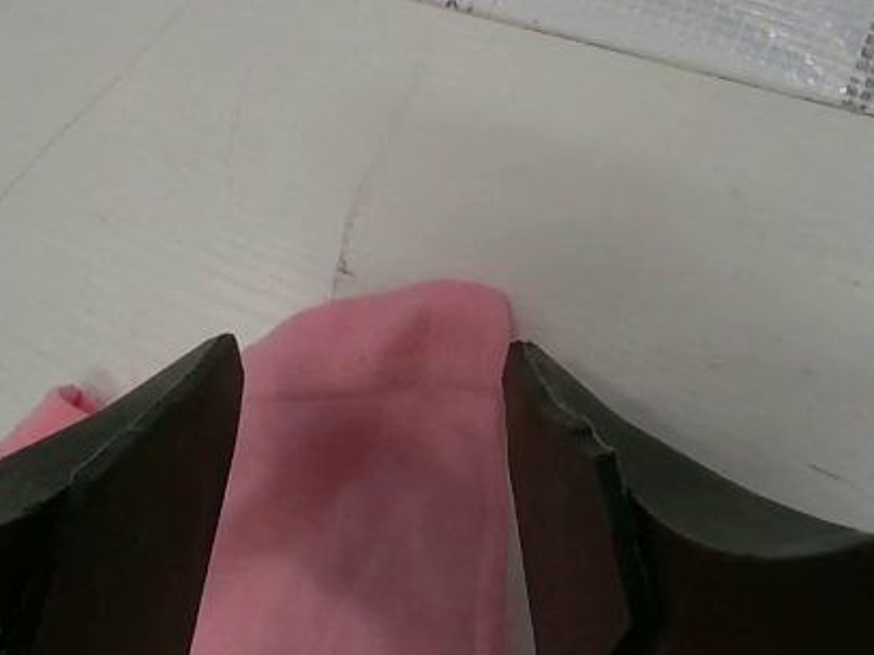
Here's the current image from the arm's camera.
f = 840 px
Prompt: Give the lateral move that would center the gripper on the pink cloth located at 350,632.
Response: Left 0.5 centimeters

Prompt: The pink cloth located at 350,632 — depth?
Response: 16.8 centimeters

